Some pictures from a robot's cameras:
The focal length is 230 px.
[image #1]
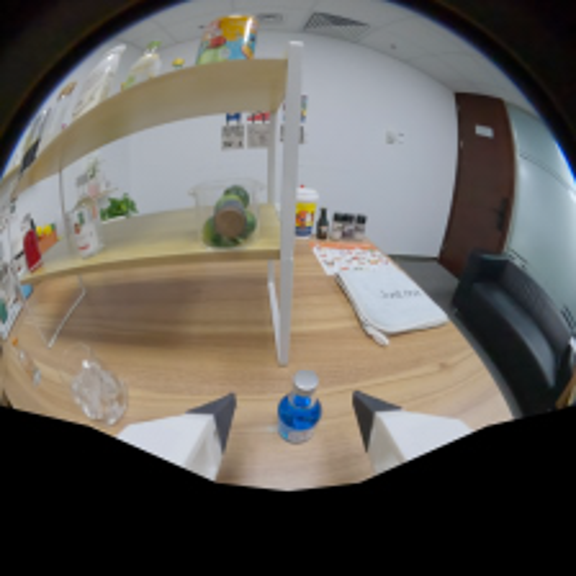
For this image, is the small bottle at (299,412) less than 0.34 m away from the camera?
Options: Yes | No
Yes
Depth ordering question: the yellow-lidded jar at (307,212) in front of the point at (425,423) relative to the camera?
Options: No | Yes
No
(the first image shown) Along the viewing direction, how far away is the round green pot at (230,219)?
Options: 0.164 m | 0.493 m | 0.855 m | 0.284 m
0.164 m
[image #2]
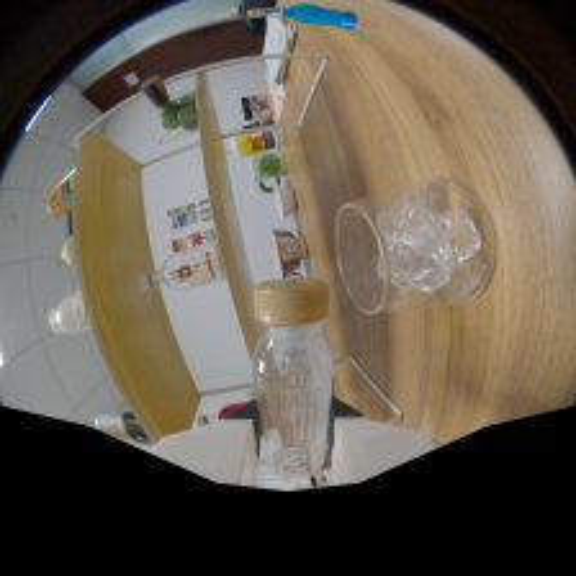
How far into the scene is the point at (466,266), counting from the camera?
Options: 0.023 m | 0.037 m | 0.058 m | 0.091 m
0.091 m
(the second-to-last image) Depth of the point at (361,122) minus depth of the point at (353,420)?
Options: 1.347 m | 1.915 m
1.347 m
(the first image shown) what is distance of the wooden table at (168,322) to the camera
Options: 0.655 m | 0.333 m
0.333 m
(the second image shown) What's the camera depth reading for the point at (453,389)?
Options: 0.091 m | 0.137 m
0.137 m
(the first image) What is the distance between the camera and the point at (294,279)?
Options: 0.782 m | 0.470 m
0.470 m
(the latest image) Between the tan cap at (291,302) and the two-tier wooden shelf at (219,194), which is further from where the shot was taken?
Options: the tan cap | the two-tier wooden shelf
the two-tier wooden shelf
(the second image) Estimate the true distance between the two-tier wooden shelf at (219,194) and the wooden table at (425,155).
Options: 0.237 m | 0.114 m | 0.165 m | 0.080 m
0.165 m
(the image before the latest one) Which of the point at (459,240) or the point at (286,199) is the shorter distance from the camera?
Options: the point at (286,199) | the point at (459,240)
the point at (286,199)
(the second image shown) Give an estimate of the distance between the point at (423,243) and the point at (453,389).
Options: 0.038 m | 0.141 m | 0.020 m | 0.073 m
0.141 m
